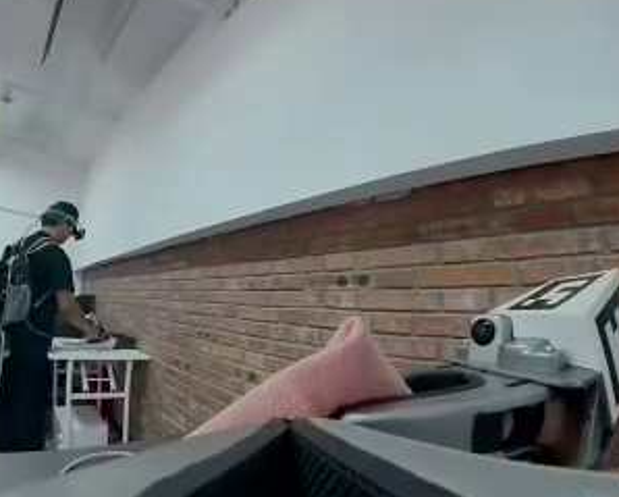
From the camera, how far is the point at (154,42) in millimetres?
~2238 millimetres
Estimate the camera's range to the point at (549,254). I need it in millimetres.
~598 millimetres
Need depth of the point at (451,65) from the camera. I need it in millimetres.
~669 millimetres
Say how far the point at (102,352) is from the point at (306,300). I need it in millimetres.
~1476 millimetres
Determine the distance from the point at (154,42) to the point at (451,65). I need it in millimetres.
~2627 millimetres
